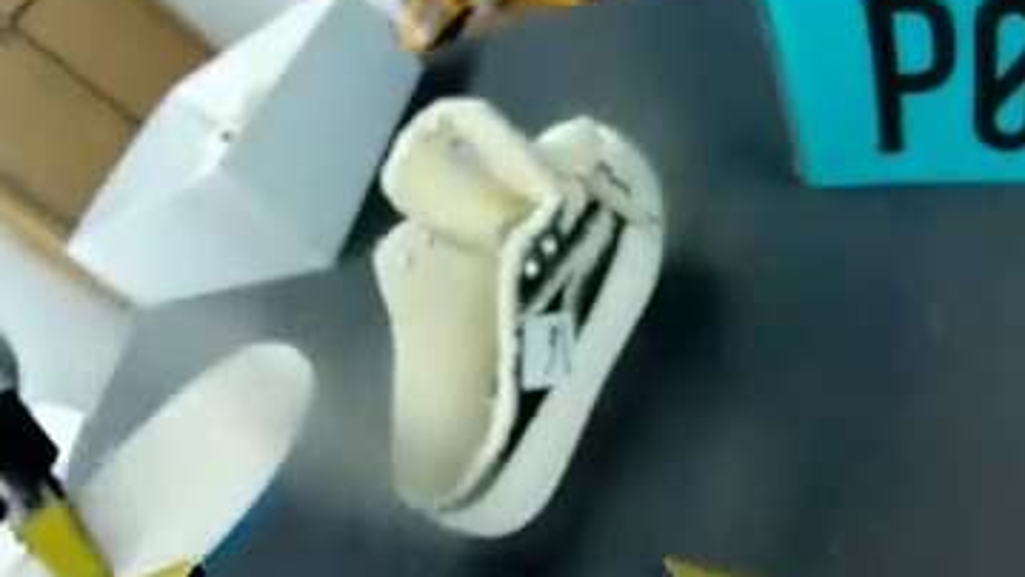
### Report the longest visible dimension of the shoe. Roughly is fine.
About 20 cm, I think.

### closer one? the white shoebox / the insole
The insole, by the look of it.

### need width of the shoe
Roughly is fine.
Roughly 13 cm.

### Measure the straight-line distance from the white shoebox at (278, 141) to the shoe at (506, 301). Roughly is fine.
About 31 cm, straight-line.

